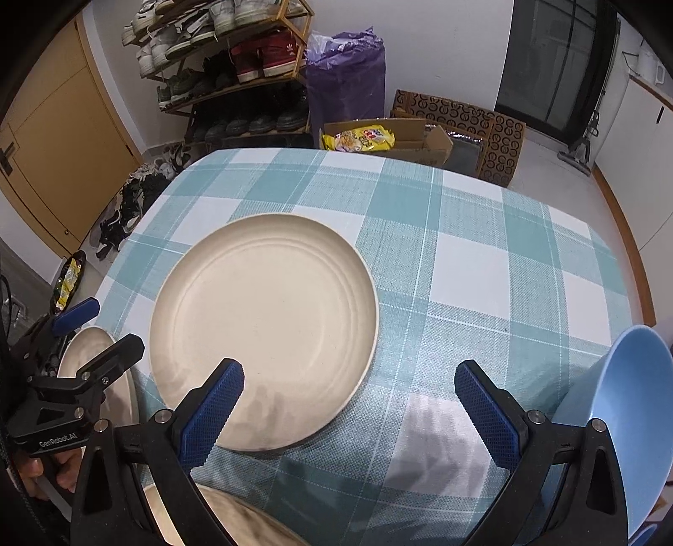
In camera coordinates, point (x=380, y=211) has a depth of 251 millimetres.
From the viewpoint of this photo, point (x=447, y=476) is 139 millimetres away.
Seen from the camera, point (x=140, y=368) lies at a depth of 185 millimetres.
Point (x=524, y=165) has a depth from the camera of 991 millimetres.
